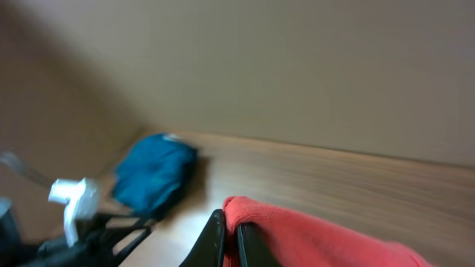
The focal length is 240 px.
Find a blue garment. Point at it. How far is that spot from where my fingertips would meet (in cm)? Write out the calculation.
Where the fingertips would meet: pixel (234, 221), depth ≈ 9.5 cm
Blue garment: pixel (156, 170), depth ≈ 71.3 cm
Ahead = object depth − fingertip depth = 71.3 − 9.5 = 61.8 cm
Right of the fingertips ≈ -23.4 cm
Down from the fingertips ≈ 7.6 cm
Total distance = √(ahead² + right² + down²) = √(61.8² + (-23.4)² + 7.6²) = 66.5 cm
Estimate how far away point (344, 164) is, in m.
0.615
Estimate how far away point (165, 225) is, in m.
0.693
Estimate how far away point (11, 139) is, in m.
0.768
